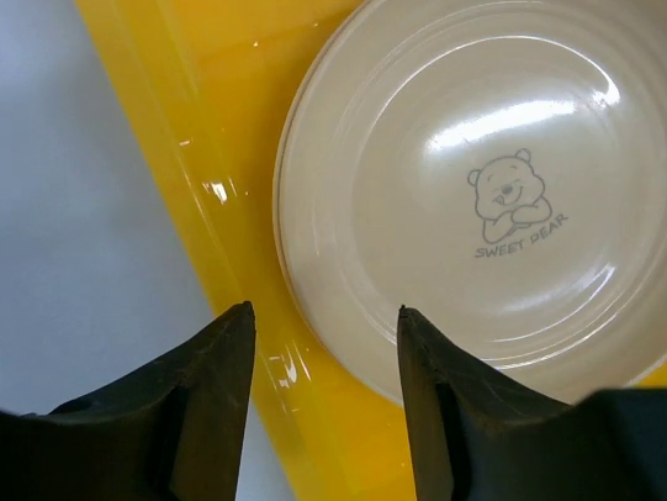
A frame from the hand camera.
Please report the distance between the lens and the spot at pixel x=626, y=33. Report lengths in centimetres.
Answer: Approximately 19.1 cm
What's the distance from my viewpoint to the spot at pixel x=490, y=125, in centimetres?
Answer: Approximately 20.5 cm
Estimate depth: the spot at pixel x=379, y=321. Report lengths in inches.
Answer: Approximately 8.6 in
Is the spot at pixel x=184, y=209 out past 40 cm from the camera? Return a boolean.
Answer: False
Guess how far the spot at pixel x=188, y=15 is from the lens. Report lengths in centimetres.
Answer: Approximately 19.4 cm
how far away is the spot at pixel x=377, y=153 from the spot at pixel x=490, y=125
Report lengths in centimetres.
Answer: Approximately 5.0 cm
